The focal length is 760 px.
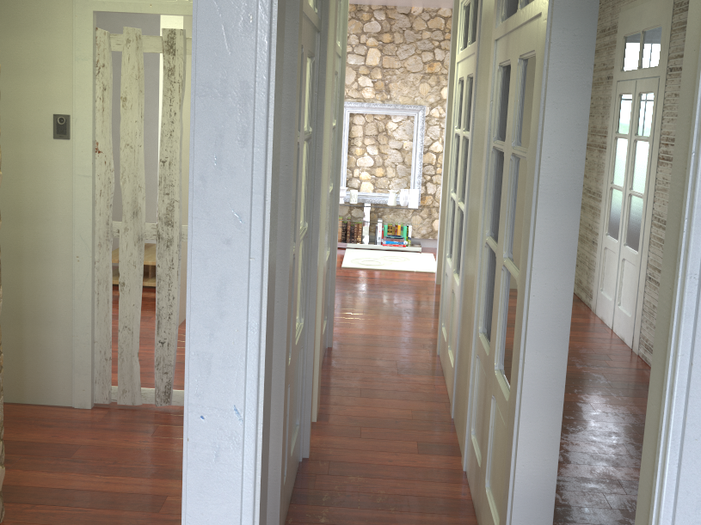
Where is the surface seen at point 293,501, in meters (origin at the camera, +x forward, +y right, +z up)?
(3.47, -0.25, -1.06)

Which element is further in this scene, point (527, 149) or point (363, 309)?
point (363, 309)

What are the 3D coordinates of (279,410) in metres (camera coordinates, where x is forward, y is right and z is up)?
(2.56, -0.23, -0.49)

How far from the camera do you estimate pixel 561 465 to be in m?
3.95

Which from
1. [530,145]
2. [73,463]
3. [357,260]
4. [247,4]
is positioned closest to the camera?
[247,4]

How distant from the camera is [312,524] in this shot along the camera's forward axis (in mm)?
3298

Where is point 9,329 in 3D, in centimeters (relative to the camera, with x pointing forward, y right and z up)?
(429, -190, -37)

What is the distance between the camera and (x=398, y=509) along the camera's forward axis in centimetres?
345

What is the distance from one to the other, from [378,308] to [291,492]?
11.0ft

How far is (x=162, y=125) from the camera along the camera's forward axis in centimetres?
405

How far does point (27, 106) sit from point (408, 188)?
6.11m

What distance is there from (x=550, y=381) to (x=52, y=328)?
2.90m

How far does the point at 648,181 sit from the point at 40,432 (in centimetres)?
443

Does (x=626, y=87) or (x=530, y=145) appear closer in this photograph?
(x=530, y=145)

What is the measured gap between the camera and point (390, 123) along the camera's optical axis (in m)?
9.46

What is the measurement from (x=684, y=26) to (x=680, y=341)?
15.0 ft

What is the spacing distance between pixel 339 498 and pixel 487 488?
0.71 meters

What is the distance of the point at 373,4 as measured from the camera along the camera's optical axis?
9.15 metres

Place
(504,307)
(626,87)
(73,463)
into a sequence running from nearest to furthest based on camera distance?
(504,307)
(73,463)
(626,87)

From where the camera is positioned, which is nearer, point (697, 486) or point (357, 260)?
point (697, 486)

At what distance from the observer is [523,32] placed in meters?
2.76

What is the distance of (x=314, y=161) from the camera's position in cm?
354

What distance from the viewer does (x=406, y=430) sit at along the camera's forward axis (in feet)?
14.0
